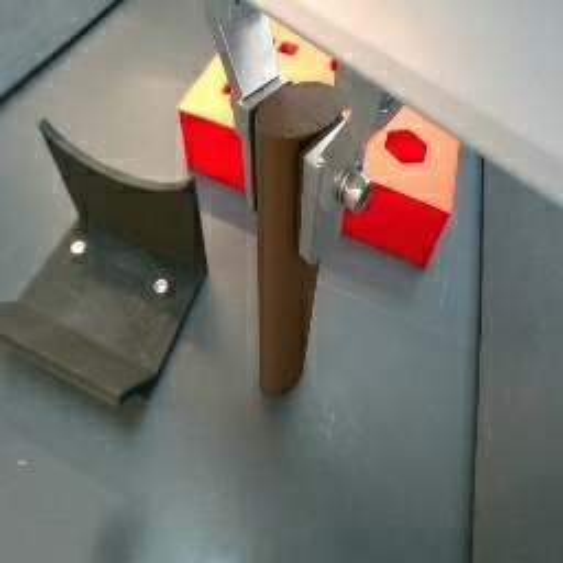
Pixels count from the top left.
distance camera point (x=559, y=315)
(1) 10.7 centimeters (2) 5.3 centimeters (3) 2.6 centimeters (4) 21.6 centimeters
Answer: (4)
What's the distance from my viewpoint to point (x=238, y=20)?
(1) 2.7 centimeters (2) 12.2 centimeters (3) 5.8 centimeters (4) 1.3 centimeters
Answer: (2)
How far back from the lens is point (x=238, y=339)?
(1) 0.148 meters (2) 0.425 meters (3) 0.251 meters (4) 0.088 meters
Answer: (3)
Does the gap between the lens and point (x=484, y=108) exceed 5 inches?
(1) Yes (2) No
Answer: (2)
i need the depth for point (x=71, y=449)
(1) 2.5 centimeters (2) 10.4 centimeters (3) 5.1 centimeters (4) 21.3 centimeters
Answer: (4)
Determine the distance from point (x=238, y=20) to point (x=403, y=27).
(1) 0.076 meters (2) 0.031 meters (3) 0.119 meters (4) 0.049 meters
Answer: (1)
